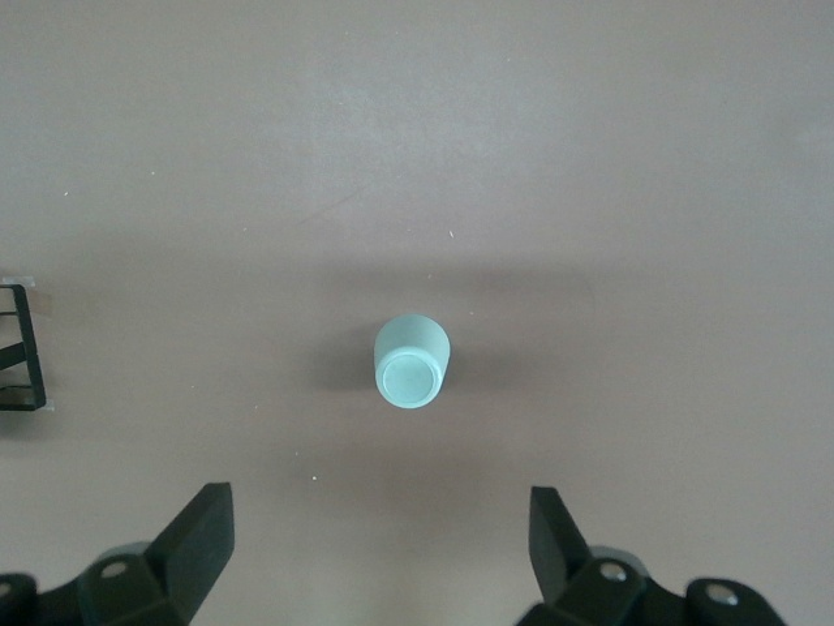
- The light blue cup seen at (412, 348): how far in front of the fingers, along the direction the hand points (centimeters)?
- Approximately 26.4 centimeters.
